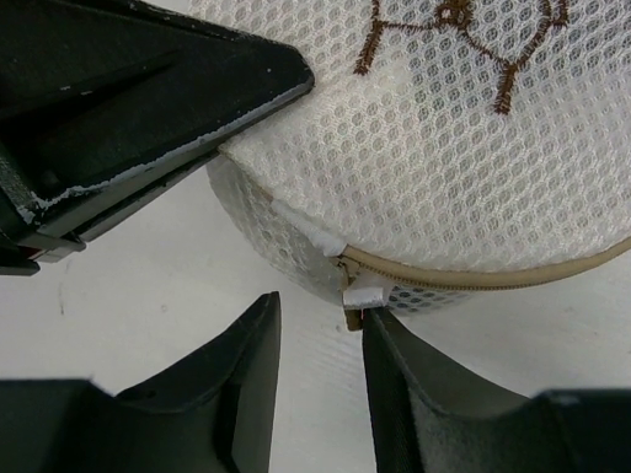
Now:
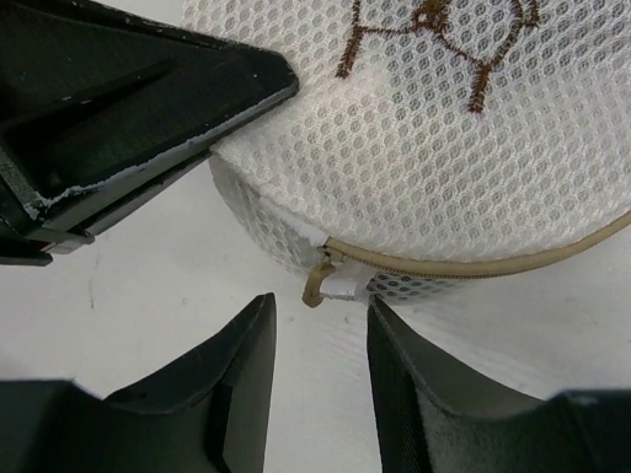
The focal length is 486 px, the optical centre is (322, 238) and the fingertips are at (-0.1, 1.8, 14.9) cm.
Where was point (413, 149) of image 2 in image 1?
[436, 151]
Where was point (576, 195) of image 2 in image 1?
[604, 202]
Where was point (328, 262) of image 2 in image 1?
[342, 272]
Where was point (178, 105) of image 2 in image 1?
[187, 99]
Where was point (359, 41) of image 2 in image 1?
[379, 36]
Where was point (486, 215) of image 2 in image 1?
[511, 221]
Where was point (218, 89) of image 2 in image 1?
[232, 82]
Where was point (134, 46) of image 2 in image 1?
[138, 34]
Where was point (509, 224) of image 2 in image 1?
[535, 231]
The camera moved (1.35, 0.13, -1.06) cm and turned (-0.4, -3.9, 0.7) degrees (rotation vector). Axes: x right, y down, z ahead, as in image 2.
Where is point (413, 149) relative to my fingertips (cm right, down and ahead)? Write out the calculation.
In image 1: (436, 151)
Lens distortion: small
With the camera's turn undone = (436, 151) rotated by (0.4, 3.9, -0.7) degrees = (471, 144)
Shift in x = 471 - 413 = 58 px
Pixels from centre = 471 - 322 = 149 px
Depth = (focal length · move right - pixels from centre · move ahead) / shift = (486 · 1.35 - 149 · (-1.06)) / 58 = (656.1 - (-157.94)) / 58 = 814.04 / 58 = 14.0 cm
Right of the camera = (x - centre x) · depth / focal length = (413 - 322) · 14.0 / 486 = 2.6 cm
Down from the camera = (y - centre y) · depth / focal length = (149 - 238) · 14.0 / 486 = -2.6 cm
From the fingertips = (right, down, depth) - fingertips = (2.6, -2.6, 14.0) - (-0.1, 1.8, 14.9) = (2.7, -4.4, -0.9) cm
Between the fingers? no
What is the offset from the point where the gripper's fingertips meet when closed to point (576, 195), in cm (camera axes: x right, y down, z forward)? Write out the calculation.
In image 1: (604, 202)
Lens distortion: small
With the camera's turn undone = (604, 202) rotated by (0.4, 3.9, -0.7) degrees = (650, 193)
Shift in x = 650 - 576 = 74 px
Pixels from centre = 650 - 322 = 328 px
Depth = (focal length · move right - pixels from centre · move ahead) / shift = (486 · 1.35 - 328 · (-1.06)) / 74 = (656.1 - (-347.68)) / 74 = 1003.78 / 74 = 13.6 cm
Right of the camera = (x - centre x) · depth / focal length = (576 - 322) · 13.6 / 486 = 7.1 cm
Down from the camera = (y - centre y) · depth / focal length = (195 - 238) · 13.6 / 486 = -1.2 cm
From the fingertips = (right, down, depth) - fingertips = (7.1, -1.2, 13.6) - (-0.1, 1.8, 14.9) = (7.2, -3.0, -1.3) cm
Between the fingers? no
